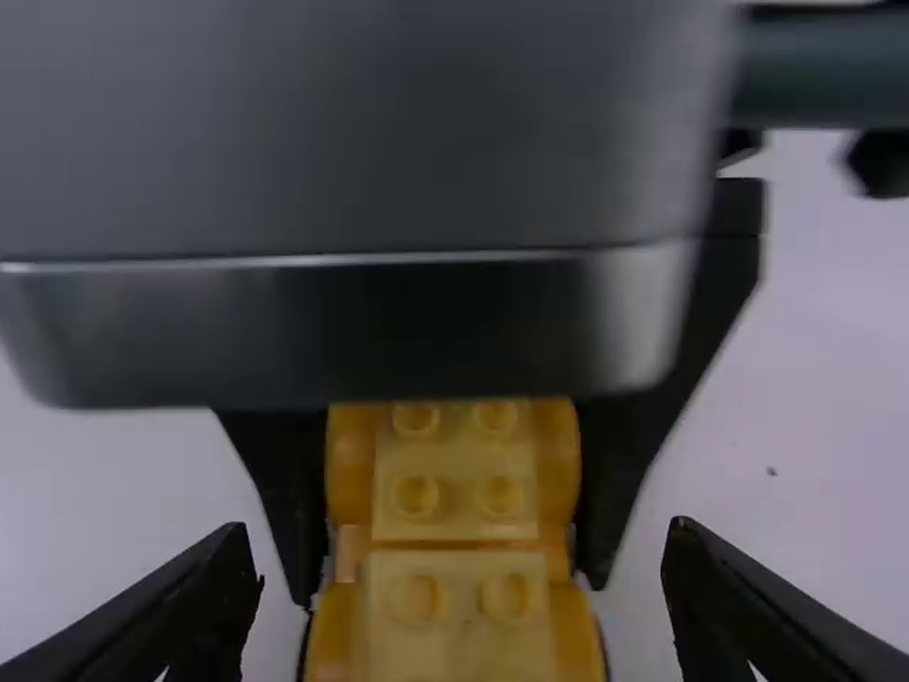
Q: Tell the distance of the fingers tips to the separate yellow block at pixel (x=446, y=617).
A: 11 mm
